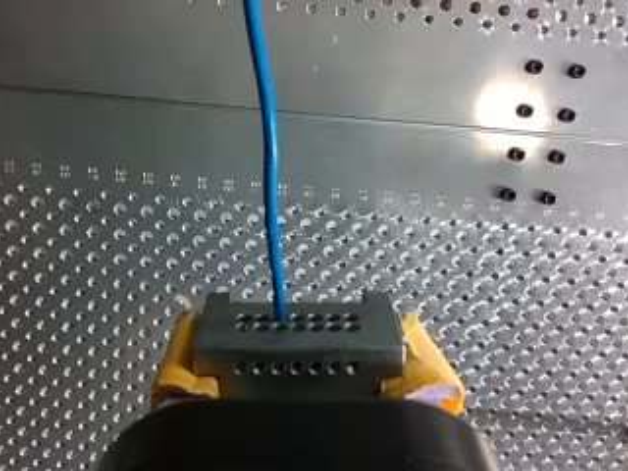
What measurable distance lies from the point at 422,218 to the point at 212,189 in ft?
0.526

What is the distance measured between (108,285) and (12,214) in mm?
87

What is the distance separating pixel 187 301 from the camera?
0.445 metres

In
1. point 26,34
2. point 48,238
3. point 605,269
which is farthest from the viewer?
point 605,269

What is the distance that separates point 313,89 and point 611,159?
0.224 m

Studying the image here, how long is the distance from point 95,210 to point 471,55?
29.4 centimetres

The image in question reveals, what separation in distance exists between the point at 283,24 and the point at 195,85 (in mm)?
74

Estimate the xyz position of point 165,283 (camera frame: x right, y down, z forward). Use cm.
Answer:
(-11.6, 3.8, 45.6)

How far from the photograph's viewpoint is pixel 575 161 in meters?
0.445

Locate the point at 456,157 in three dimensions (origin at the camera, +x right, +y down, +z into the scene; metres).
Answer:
(0.104, -0.057, 0.439)

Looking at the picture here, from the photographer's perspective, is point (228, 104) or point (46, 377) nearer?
point (228, 104)

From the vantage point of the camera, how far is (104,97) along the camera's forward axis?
1.366 feet

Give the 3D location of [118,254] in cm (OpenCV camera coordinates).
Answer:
(-15.0, 1.4, 44.8)

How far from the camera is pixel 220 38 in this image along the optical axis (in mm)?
408

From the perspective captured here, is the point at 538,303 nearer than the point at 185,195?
No

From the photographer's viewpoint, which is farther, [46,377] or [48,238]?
[46,377]

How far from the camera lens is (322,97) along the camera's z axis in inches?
16.62

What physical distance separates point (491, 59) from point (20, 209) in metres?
0.357

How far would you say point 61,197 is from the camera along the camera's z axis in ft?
1.420

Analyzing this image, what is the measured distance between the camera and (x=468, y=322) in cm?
47.8

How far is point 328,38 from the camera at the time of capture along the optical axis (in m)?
0.412

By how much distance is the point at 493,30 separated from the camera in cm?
41.6

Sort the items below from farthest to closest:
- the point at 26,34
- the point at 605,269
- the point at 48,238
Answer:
the point at 605,269 > the point at 48,238 > the point at 26,34
